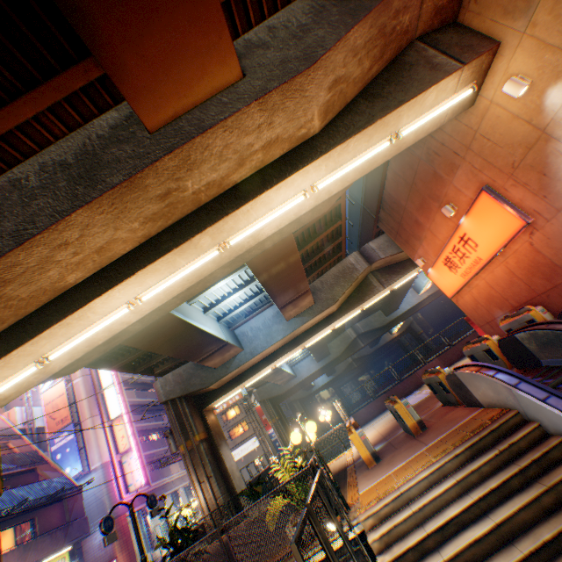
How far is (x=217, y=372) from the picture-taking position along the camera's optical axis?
1759cm

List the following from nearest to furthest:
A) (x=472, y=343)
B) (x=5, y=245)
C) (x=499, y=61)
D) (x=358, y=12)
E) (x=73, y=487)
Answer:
(x=5, y=245), (x=358, y=12), (x=499, y=61), (x=472, y=343), (x=73, y=487)

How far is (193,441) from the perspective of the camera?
1661cm

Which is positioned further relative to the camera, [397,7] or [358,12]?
[397,7]

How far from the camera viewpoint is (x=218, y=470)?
16.4m

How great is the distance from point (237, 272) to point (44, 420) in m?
30.2

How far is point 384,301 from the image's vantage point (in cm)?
3516

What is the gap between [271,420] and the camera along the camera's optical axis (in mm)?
36469

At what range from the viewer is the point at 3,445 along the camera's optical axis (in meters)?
23.2

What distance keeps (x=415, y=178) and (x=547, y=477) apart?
33.1 ft

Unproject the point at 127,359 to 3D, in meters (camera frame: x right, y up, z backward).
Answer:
(-7.80, -4.00, -14.31)

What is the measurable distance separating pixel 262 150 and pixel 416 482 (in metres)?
7.62

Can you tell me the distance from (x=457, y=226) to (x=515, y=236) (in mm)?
2119

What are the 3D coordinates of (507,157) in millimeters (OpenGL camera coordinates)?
(6182, 3360, -7652)

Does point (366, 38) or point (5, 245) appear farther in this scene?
point (366, 38)

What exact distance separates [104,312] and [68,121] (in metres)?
4.11

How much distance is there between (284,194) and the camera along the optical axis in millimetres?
6461

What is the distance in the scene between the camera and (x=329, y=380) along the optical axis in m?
61.7

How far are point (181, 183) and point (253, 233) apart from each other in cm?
204

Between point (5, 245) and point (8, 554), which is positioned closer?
point (5, 245)

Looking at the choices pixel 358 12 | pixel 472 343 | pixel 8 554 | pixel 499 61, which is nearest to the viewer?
pixel 358 12

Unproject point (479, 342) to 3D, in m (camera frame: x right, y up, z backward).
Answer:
(6.96, -2.14, -9.84)

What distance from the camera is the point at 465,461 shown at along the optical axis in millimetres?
5738
